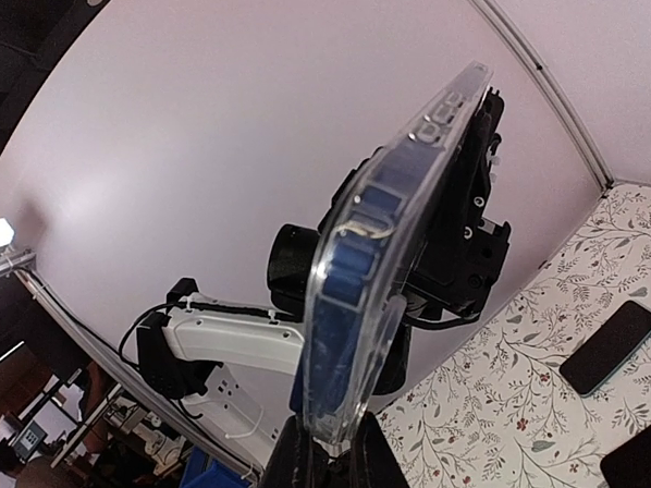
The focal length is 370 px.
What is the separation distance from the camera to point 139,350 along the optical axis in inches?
13.88

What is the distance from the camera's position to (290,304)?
289mm

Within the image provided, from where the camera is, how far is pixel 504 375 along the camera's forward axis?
0.503m

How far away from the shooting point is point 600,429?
12.16 inches

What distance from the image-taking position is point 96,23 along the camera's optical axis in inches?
20.39

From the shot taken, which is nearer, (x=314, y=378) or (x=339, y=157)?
(x=314, y=378)

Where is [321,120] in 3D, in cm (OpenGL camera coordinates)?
(-0.6, 20.6, -59.6)

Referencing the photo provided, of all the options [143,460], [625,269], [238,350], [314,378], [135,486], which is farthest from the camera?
[143,460]

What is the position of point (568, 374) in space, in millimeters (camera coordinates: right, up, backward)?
(319, -172, -395)

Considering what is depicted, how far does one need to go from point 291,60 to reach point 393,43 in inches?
7.05

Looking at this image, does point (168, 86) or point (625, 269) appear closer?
point (625, 269)

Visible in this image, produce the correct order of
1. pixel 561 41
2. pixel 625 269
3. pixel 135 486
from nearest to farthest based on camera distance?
pixel 625 269
pixel 561 41
pixel 135 486

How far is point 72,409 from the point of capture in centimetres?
311.2

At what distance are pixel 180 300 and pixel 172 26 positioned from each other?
0.481m

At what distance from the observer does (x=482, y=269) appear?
182 millimetres

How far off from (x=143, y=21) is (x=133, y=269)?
0.462 m

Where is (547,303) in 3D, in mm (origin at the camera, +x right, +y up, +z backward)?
(368, -100, -537)

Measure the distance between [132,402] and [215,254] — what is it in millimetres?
509

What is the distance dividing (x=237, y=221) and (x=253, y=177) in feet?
0.268

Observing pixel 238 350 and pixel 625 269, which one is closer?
pixel 238 350

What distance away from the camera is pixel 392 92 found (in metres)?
0.589

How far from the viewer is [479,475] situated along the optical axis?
1.295 feet

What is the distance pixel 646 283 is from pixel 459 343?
1.255ft
